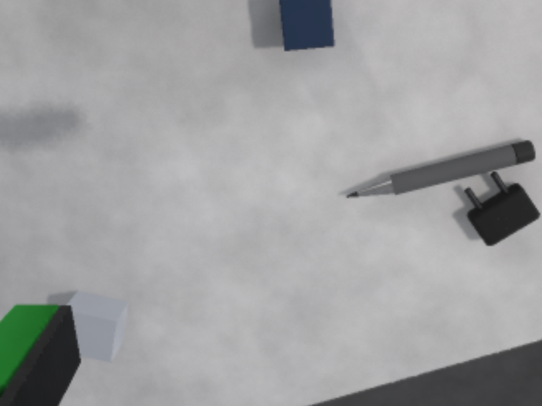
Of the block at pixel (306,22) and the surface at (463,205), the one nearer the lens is the block at pixel (306,22).
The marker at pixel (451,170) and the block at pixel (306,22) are 13.0 cm apart.
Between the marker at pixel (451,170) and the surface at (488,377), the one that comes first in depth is the marker at pixel (451,170).
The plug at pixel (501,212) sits 37.4 cm from the camera.
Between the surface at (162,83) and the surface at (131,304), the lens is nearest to the surface at (162,83).
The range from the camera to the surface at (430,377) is 126.7 cm.
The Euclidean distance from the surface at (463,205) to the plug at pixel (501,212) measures 2.6 cm.
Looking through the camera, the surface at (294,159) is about 39.1 cm away.
